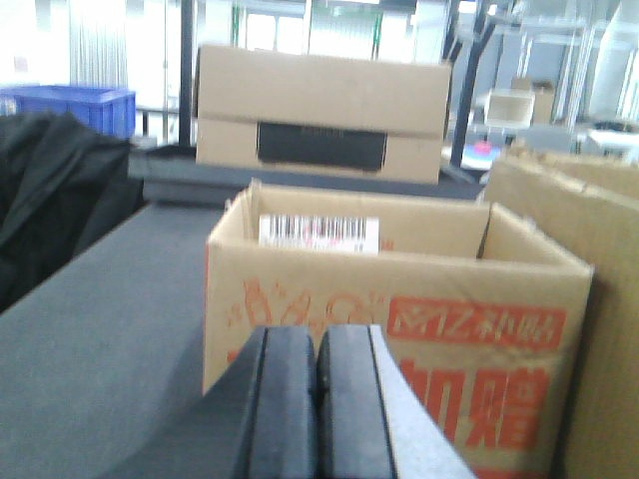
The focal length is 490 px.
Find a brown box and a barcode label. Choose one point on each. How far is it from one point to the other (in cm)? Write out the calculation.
Brown box: pixel (598, 330), depth: about 26.8 cm
Barcode label: pixel (320, 233), depth: about 38.1 cm
Gap across the image: about 15.5 cm
Depth gap = 38.1 - 26.8 = 11.3 cm
Total distance = sqrt(gap across the image^2 + depth gap^2) = sqrt(15.5^2 + 11.3^2) = 19.2 cm
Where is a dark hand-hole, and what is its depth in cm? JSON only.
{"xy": [320, 147], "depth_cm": 93.6}
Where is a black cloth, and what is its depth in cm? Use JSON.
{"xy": [50, 200], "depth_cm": 88.4}
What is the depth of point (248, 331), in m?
0.280
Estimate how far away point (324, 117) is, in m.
0.911
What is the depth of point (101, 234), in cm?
91.5
